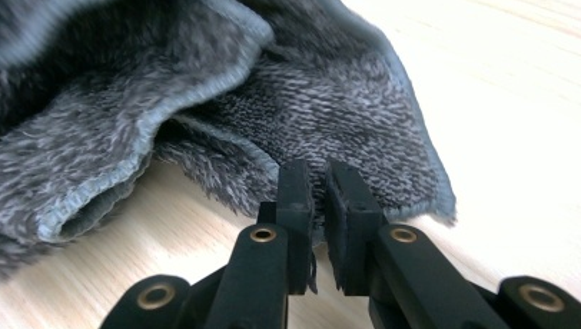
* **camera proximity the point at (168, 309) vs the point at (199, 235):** point at (168, 309)
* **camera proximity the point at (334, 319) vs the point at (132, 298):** point at (132, 298)
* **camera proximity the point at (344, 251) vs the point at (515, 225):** point at (344, 251)
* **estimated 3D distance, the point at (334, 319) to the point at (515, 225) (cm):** 6.9
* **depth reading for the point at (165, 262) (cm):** 11.3
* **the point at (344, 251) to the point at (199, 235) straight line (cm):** 6.3
